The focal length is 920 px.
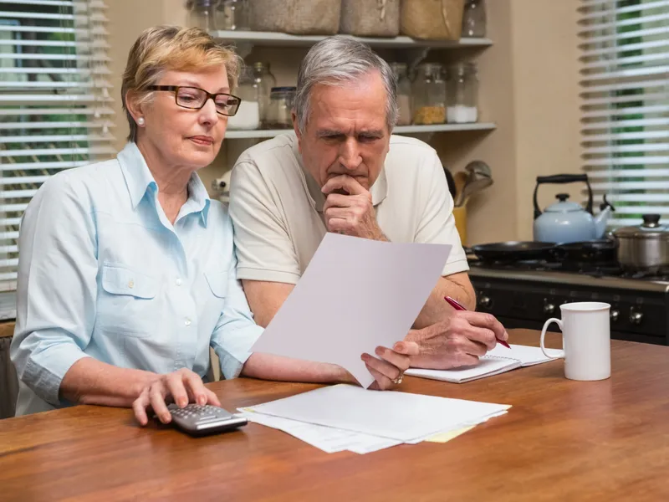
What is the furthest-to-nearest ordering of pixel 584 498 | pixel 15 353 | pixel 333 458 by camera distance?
pixel 15 353 > pixel 333 458 > pixel 584 498

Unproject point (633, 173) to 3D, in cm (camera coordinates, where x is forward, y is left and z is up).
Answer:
(381, -124, 32)

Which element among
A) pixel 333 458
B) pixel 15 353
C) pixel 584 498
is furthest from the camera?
pixel 15 353

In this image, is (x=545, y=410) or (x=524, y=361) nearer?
(x=545, y=410)

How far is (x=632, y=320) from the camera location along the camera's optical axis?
2.90 metres

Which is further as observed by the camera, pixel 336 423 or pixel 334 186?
pixel 334 186

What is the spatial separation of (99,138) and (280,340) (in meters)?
2.11

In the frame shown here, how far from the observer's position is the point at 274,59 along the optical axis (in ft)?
12.1

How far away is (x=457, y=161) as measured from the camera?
164 inches

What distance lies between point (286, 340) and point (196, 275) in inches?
19.5

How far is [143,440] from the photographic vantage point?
4.52ft

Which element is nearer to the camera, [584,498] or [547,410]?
[584,498]

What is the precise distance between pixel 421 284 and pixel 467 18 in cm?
266

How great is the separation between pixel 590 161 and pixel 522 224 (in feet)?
1.35

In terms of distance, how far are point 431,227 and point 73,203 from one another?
86cm

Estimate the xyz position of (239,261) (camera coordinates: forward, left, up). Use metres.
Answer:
(2.04, 0.21, -0.02)

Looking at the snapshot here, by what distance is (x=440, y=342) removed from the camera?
1.77 meters

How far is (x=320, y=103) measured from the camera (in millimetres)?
2002

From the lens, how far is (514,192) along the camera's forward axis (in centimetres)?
389

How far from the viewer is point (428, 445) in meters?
1.30

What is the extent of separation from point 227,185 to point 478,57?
1382mm

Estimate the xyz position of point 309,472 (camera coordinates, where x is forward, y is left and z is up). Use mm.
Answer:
(1205, 32, -290)

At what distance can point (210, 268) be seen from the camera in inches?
77.0
